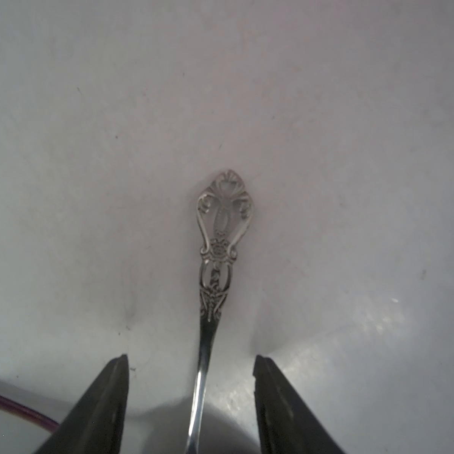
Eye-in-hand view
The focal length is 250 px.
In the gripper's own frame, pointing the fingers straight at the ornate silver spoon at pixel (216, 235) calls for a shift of 0.009 m to the right and 0.041 m up.
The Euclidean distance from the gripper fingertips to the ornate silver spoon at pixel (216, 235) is 0.049 m.
